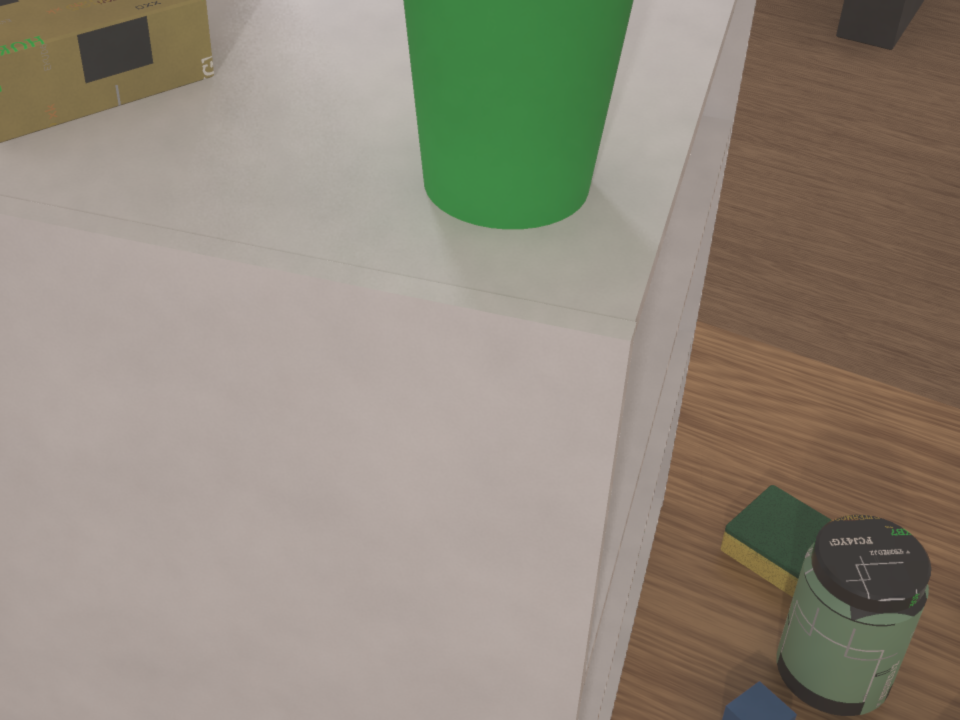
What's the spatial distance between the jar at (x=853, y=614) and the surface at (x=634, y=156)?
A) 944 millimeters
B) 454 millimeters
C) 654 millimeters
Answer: B
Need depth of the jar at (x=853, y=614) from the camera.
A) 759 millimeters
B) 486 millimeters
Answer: A
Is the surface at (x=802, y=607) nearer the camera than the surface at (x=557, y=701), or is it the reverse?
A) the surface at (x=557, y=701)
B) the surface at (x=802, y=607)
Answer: A
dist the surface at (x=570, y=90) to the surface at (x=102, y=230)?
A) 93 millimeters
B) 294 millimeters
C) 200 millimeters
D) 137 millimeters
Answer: D
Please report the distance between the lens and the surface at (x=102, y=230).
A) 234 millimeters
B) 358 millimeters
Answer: B
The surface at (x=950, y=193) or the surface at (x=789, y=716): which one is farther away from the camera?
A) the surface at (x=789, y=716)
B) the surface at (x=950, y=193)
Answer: B
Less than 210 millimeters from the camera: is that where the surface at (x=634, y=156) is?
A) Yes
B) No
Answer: B
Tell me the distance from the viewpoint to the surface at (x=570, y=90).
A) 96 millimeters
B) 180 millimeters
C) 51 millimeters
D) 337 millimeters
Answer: D
